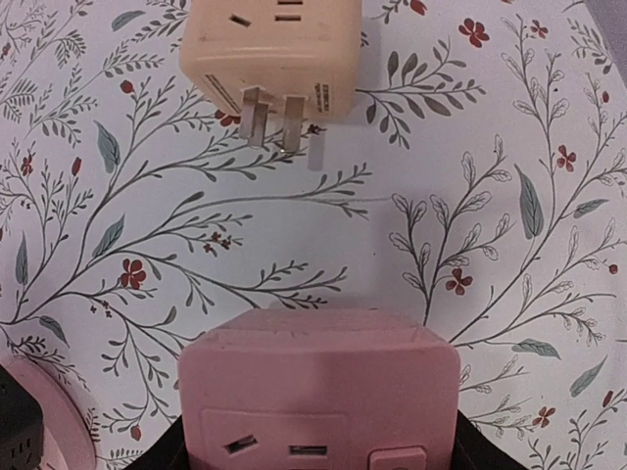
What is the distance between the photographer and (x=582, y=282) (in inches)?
5.30

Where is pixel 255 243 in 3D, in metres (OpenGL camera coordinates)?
(-0.026, -0.004, -0.142)

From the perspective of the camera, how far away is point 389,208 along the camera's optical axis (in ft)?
0.457

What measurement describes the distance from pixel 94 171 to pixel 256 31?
118 millimetres

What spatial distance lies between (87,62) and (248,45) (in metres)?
0.136

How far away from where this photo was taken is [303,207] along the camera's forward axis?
0.141 metres

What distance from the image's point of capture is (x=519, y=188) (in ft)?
0.446

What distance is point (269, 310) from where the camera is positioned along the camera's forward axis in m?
0.134

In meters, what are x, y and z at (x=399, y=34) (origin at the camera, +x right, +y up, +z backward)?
(0.040, 0.095, -0.138)

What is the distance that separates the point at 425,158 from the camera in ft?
0.453

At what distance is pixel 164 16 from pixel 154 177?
0.304ft

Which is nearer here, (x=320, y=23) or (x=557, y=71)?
(x=320, y=23)

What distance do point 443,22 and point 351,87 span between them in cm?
8.4

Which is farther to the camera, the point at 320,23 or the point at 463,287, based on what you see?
the point at 463,287

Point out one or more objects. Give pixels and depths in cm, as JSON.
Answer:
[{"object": "cream plug adapter", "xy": [274, 49], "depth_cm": 8.6}, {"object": "pink cube socket", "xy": [318, 382], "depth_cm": 5.8}]

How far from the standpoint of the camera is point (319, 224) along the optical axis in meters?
0.141

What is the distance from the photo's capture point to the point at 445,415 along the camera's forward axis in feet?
0.188
